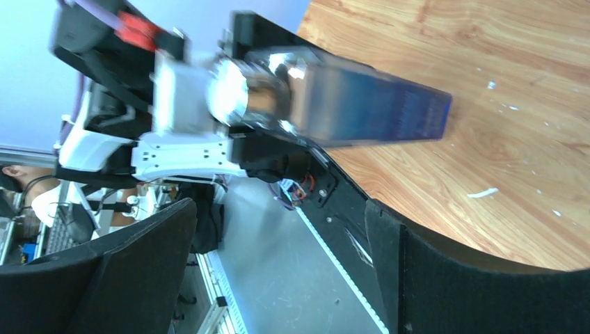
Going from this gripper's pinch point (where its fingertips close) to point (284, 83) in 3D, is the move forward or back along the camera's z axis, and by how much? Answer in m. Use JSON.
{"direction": "forward", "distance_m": 0.022}

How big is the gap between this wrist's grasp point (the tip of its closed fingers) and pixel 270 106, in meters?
0.06

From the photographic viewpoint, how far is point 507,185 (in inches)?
13.65

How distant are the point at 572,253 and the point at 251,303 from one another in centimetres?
62.0

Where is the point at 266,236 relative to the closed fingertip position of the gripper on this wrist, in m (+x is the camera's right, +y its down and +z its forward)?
(-0.056, 0.150, 0.561)

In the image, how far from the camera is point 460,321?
0.07 m

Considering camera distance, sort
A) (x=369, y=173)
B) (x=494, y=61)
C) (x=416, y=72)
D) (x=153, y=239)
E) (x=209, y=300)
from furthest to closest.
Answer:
(x=209, y=300), (x=369, y=173), (x=416, y=72), (x=494, y=61), (x=153, y=239)

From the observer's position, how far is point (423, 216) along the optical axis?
42.1 cm

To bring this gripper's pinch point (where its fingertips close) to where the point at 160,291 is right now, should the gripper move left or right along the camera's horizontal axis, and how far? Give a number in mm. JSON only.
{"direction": "left", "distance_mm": 42}

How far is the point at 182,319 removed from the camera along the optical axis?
300.0 centimetres

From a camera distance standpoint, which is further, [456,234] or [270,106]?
[456,234]

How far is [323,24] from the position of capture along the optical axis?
25.59 inches

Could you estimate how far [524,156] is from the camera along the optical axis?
0.34m

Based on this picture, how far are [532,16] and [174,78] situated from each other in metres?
0.41

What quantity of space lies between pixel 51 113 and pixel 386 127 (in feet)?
2.39

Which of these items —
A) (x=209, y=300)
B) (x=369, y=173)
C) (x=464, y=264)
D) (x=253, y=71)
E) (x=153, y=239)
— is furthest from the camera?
(x=209, y=300)

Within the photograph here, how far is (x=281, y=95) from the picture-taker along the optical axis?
0.553 ft

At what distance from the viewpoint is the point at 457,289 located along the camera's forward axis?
6.6cm

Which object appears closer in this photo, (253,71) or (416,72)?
(253,71)

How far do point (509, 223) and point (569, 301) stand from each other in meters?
0.37

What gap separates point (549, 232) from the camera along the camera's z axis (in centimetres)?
31.1

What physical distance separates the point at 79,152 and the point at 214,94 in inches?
13.05

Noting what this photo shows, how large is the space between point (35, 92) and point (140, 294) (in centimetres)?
73.9

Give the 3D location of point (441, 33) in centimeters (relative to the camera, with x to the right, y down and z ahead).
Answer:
(21.8, -19.3, 43.4)

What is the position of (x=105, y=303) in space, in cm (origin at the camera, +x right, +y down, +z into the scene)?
(-4.8, 3.5, 7.6)

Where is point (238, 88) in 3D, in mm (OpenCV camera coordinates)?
(-28, -40, 157)

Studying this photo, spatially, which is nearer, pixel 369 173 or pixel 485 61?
pixel 485 61
